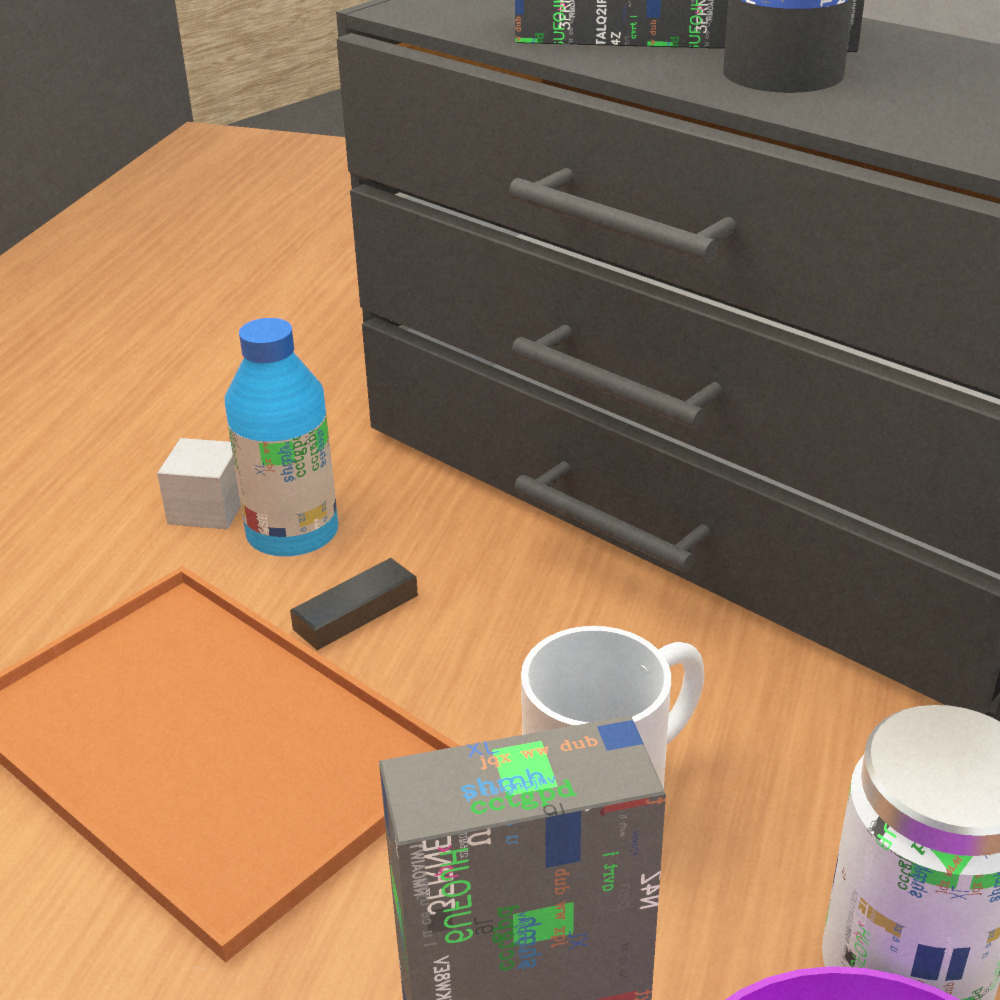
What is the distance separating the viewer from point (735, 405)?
28.12 inches

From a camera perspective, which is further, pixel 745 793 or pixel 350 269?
pixel 350 269

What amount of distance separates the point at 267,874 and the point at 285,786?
0.055 meters

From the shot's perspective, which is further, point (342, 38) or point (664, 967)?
point (342, 38)

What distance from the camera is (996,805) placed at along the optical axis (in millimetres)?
504

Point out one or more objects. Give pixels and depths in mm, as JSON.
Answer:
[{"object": "bottle", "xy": [280, 444], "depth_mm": 795}]

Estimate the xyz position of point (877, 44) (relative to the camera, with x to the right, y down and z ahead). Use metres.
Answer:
(0.199, -0.240, 0.729)

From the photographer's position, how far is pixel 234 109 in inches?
149.92

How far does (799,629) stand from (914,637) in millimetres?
70

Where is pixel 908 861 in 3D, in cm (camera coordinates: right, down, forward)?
(15.1, 13.4, 51.0)

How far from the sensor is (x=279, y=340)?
775 mm

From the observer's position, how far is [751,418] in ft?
2.333

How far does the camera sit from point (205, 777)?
0.689m

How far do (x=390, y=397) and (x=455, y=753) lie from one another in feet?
1.561

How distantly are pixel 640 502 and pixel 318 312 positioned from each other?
1.343 ft

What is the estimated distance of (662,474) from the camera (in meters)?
0.773

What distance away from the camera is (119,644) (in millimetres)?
773

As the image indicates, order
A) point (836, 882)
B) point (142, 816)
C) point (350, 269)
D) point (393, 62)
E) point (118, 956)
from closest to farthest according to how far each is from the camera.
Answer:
1. point (836, 882)
2. point (118, 956)
3. point (142, 816)
4. point (393, 62)
5. point (350, 269)
